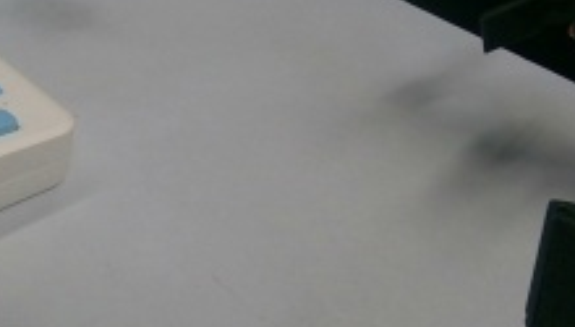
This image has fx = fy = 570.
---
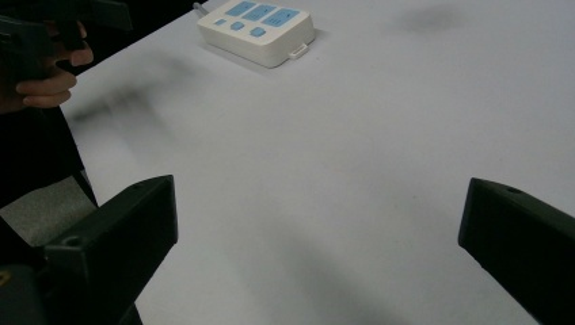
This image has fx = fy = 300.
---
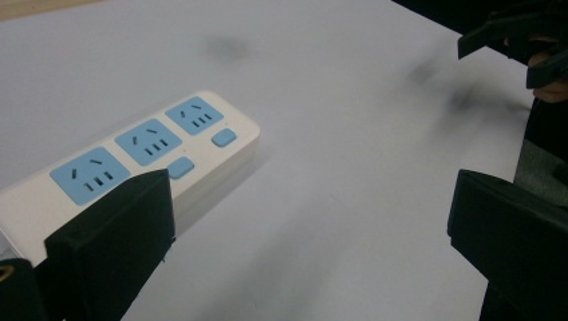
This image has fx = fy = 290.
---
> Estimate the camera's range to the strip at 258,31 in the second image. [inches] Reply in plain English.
From the lens, the strip at 258,31 in the second image is about 12.2 in away.
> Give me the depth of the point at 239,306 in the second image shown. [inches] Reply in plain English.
The camera sees the point at 239,306 in the second image shown at a depth of 6.3 in.
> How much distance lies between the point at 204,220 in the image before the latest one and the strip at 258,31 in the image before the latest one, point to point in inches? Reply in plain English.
Straight-line distance, the point at 204,220 in the image before the latest one to the strip at 258,31 in the image before the latest one: 8.2 in.
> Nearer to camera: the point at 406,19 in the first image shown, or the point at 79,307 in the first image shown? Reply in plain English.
Of the point at 79,307 in the first image shown and the point at 406,19 in the first image shown, the one nearer the lens is the point at 79,307 in the first image shown.
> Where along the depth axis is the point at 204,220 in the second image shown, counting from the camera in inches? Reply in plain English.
The photo places the point at 204,220 in the second image shown at a depth of 8.2 in.
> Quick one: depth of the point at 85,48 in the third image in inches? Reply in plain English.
In camera coordinates, the point at 85,48 in the third image has a depth of 11.7 in.
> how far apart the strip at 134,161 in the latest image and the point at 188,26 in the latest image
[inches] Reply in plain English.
A straight line from the strip at 134,161 in the latest image to the point at 188,26 in the latest image would be 9.3 in long.
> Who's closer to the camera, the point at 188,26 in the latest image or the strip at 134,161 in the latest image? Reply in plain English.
Comparing the point at 188,26 in the latest image with the strip at 134,161 in the latest image, the nearer to the camera is the strip at 134,161 in the latest image.
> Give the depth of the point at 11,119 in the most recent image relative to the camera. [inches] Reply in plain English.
Looking through the camera, the point at 11,119 in the most recent image is about 9.0 in away.
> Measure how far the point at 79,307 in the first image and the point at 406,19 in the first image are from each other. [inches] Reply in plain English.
Straight-line distance, the point at 79,307 in the first image to the point at 406,19 in the first image: 18.3 in.
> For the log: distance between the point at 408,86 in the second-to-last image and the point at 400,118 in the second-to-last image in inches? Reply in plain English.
As the crow flies, the point at 408,86 in the second-to-last image to the point at 400,118 in the second-to-last image is 1.5 in.
